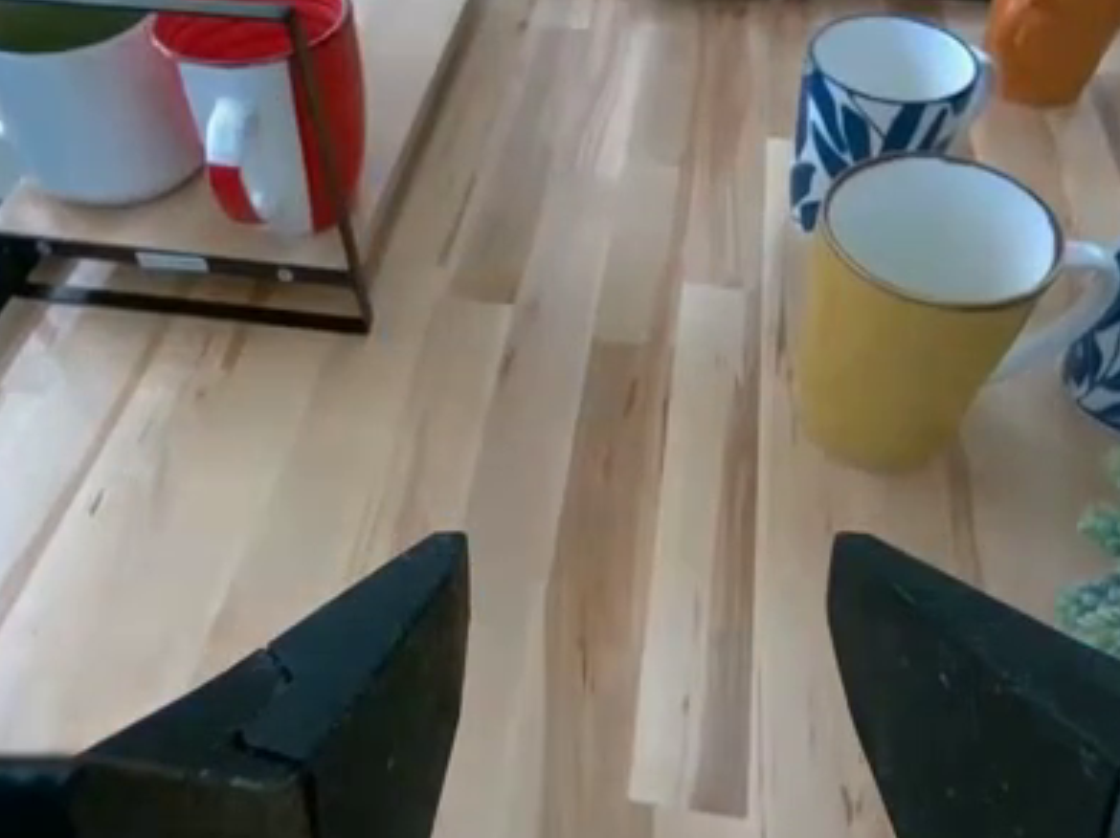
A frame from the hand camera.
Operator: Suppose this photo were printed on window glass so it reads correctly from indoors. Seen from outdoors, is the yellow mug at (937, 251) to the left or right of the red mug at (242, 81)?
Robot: left
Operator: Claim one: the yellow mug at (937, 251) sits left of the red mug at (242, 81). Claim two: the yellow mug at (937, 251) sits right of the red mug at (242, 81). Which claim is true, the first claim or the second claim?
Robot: the second claim
